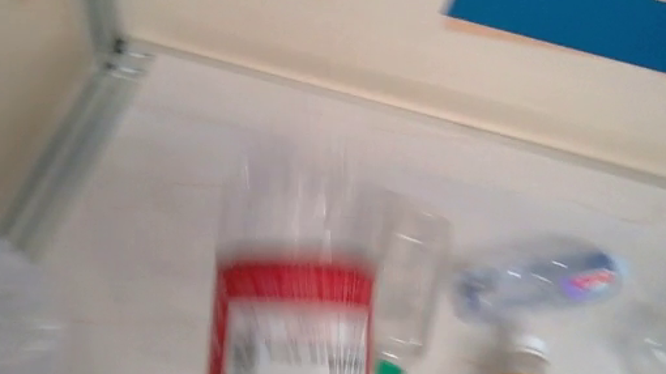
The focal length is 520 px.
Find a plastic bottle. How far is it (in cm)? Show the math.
Pixel: (549, 271)
Edges: (455, 287), (616, 263)
Apparent span = sqrt((616 - 455)^2 + (287 - 263)^2) = 163 px
True span: about 15.6 cm
Distance = focal length * true span / apparent span = 520 * 15.6 / 163 = 49.8 cm
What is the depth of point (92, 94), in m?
0.617
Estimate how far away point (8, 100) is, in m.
0.506
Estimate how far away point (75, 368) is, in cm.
43.0
